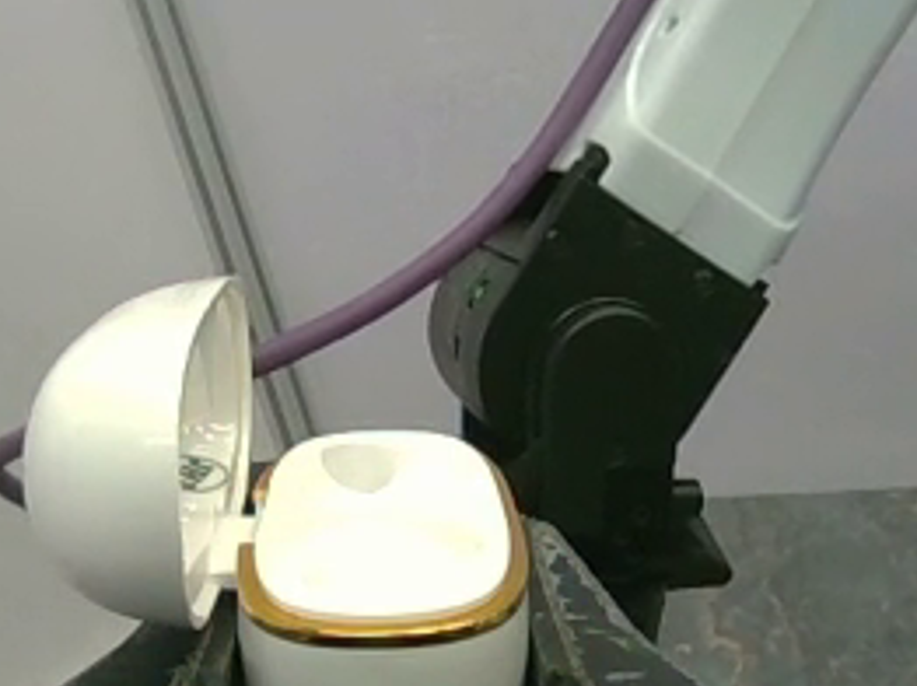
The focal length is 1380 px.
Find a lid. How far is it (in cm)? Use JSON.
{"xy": [138, 432], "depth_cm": 10.5}
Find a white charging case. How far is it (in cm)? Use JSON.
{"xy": [379, 565], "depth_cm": 10.7}
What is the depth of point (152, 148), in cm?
101.1
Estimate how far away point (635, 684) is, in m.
0.101
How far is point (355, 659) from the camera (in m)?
0.100
